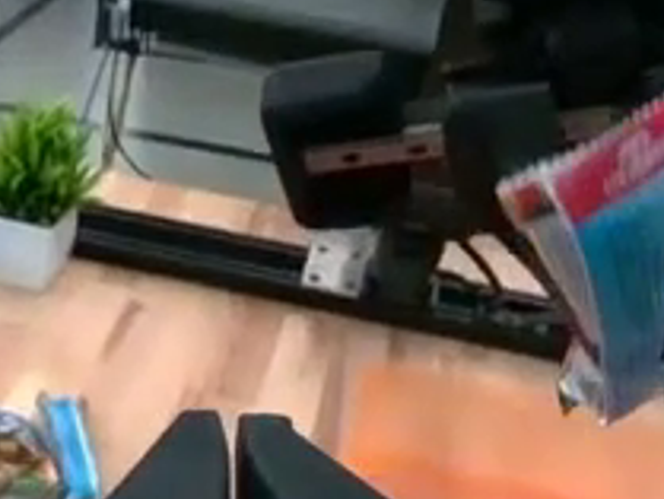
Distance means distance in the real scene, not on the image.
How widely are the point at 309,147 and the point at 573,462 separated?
0.473 m

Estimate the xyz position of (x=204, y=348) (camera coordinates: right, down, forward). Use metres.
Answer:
(-0.092, 0.070, 0.728)

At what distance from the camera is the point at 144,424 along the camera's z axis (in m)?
0.654

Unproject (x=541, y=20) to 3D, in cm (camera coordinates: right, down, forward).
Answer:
(5.1, -5.8, 27.6)

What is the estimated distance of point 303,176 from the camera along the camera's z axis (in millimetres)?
285

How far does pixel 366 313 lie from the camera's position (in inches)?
31.01

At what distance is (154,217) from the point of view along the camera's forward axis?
826 millimetres

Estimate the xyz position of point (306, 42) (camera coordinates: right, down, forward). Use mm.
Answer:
(-38, -260, 1322)

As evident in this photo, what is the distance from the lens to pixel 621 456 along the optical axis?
0.710 m

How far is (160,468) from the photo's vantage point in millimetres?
89

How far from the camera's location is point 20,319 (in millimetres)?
716

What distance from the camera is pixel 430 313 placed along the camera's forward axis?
788 millimetres

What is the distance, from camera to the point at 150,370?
697mm
